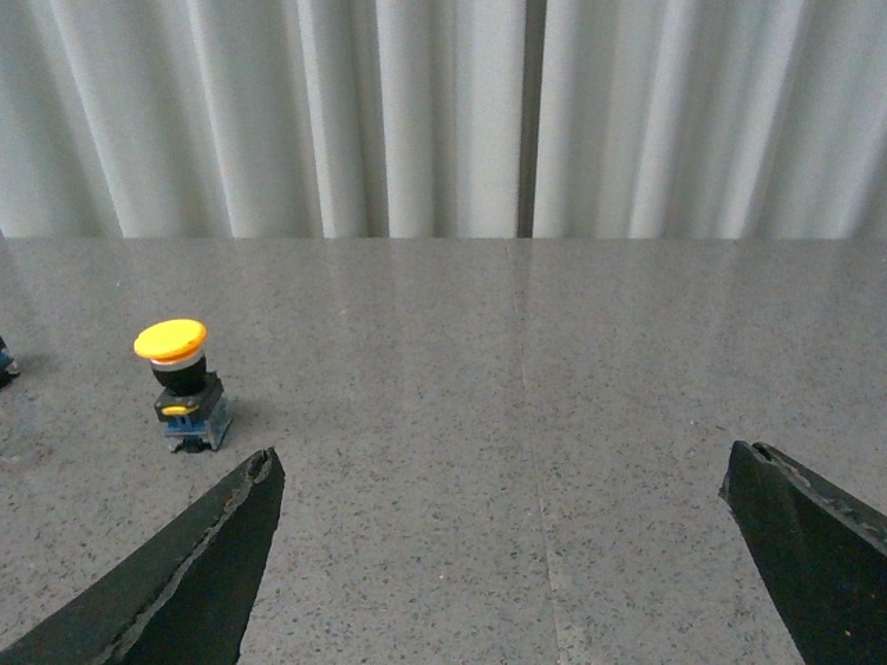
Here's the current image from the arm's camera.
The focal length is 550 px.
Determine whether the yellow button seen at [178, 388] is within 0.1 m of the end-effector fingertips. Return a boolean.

False

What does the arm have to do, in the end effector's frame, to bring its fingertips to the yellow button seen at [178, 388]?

Left by 0.166 m, then down by 0.118 m, then forward by 0.190 m

